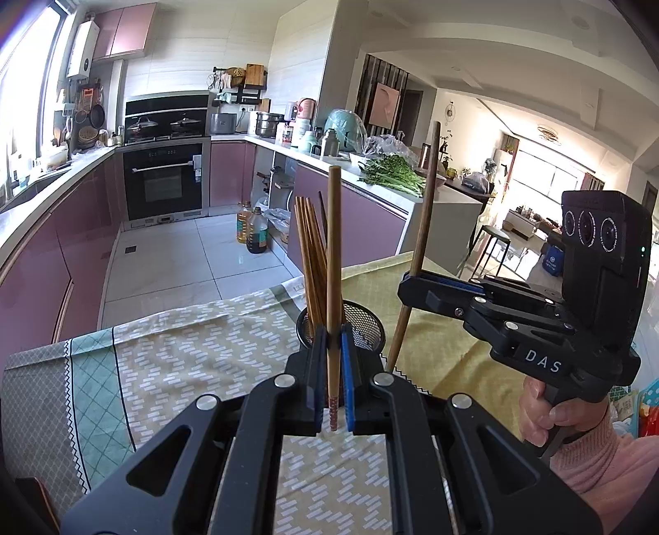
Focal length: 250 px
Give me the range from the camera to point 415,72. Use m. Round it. Somewhere near 3.1 m.
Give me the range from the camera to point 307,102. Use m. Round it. Somewhere near 1.5 m.
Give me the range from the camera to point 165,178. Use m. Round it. Somewhere near 1.8 m.
